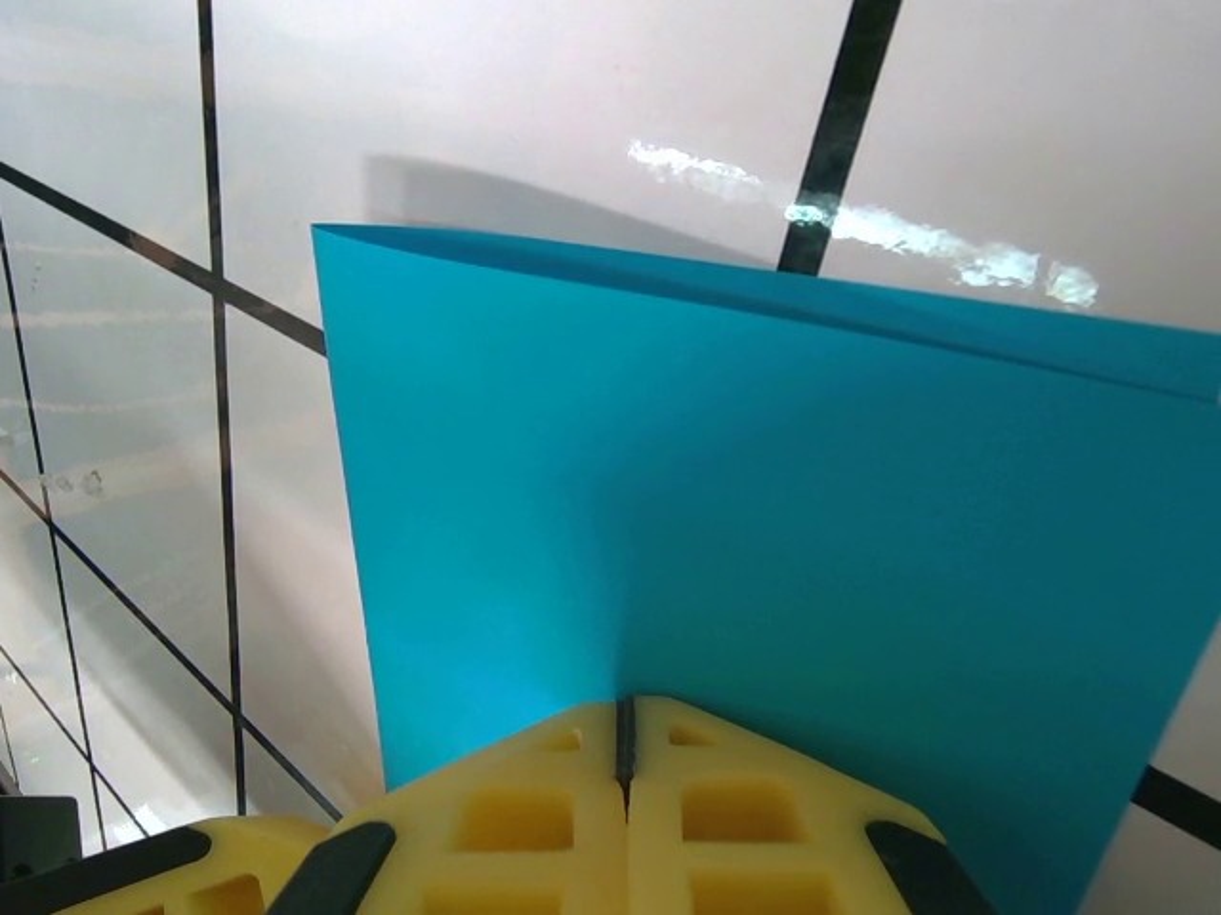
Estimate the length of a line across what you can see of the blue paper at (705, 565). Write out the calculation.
Actual size ≈ 9.8 cm
Edge pixels: (351, 515), (1207, 637)
Size in the image = √((1207 - 351)² + (637 - 515)²) = 865 px
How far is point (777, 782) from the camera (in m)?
0.070
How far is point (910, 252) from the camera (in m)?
0.062
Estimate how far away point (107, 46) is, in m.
0.129
